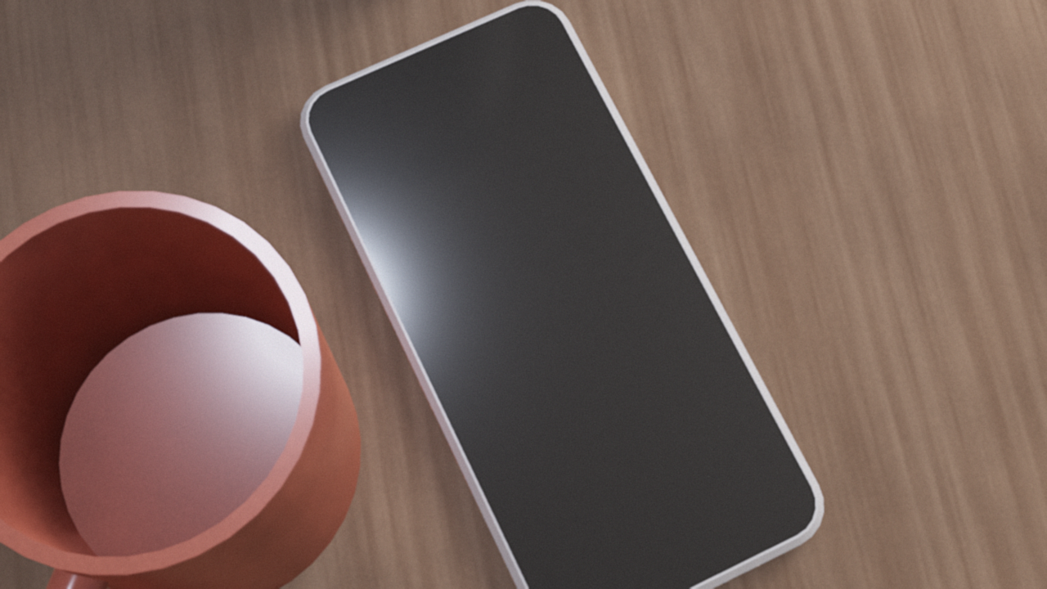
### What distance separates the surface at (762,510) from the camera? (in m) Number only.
0.329

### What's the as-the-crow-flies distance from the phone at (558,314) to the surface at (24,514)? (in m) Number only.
0.120

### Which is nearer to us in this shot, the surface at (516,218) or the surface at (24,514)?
surface at (24,514)

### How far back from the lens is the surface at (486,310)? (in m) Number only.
0.341

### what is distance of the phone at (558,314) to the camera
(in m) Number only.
0.341

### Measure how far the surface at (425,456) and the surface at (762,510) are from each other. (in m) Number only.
0.075

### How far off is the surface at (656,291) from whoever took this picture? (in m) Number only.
0.342

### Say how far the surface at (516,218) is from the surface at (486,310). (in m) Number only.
0.023

